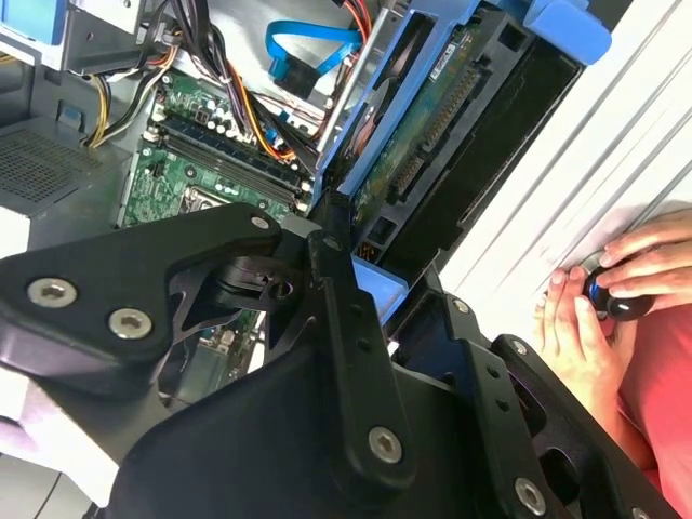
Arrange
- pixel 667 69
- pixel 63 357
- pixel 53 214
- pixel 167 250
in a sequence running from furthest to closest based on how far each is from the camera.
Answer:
1. pixel 667 69
2. pixel 53 214
3. pixel 167 250
4. pixel 63 357

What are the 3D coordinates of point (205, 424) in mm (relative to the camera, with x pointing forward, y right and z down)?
(64, -21, 25)

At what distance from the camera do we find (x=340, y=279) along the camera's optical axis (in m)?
0.103

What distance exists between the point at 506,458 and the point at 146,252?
0.252ft

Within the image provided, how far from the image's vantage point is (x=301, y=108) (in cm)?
34.6

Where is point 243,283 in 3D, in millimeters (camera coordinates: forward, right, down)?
(112, -26, 7)

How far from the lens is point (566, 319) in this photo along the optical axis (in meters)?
0.458

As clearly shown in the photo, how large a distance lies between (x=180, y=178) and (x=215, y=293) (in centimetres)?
35.0

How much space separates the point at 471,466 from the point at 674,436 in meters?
0.633

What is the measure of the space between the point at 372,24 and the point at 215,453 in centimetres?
29.6

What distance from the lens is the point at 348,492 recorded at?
6.2cm

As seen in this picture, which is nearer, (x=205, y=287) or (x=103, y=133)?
(x=205, y=287)

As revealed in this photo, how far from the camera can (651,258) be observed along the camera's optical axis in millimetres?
404

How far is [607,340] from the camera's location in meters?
0.483

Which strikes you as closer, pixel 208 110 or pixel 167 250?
pixel 167 250

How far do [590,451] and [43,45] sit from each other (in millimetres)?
305

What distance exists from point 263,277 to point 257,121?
0.262m

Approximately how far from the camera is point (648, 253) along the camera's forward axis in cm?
40.9

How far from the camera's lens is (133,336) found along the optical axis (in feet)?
0.219

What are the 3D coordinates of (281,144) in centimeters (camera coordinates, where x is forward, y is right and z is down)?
(37.5, -5.5, -9.8)

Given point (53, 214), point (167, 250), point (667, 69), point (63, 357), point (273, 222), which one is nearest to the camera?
point (63, 357)

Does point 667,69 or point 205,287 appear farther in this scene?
point 667,69

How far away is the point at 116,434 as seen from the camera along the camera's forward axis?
64 millimetres
